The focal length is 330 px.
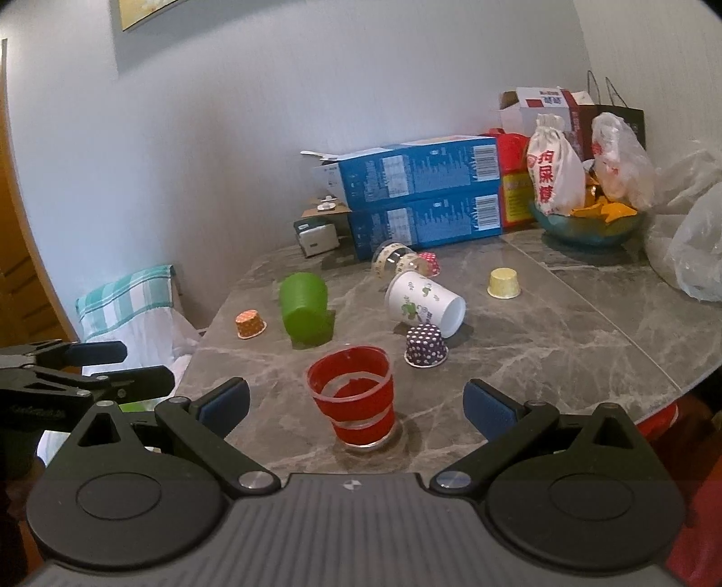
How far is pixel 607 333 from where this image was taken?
31.5 cm

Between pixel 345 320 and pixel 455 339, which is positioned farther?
pixel 345 320

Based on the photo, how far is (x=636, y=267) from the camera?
1.341 ft

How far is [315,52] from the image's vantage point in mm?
692

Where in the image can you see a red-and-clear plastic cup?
(354, 393)

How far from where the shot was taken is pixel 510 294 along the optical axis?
0.43m

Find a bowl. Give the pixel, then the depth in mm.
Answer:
(587,228), 446 mm

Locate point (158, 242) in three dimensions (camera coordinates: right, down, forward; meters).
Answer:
(-0.603, -0.177, 0.890)

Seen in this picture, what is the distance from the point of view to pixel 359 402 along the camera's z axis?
0.24m

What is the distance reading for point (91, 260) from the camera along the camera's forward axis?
2.931ft

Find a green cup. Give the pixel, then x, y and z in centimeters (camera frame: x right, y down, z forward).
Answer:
[305,309], at (-6.6, 1.2, 43.5)

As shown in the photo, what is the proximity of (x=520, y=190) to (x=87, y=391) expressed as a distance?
2.461 feet

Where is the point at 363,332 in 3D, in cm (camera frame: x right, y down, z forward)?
(1.0, 4.2, 44.8)

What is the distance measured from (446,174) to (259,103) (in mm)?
527

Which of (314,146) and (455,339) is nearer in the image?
(455,339)

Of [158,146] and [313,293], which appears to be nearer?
[313,293]

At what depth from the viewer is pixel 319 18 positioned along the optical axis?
0.65 m

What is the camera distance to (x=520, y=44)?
0.67m

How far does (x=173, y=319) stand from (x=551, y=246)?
952 mm

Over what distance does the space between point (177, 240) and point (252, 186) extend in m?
0.29
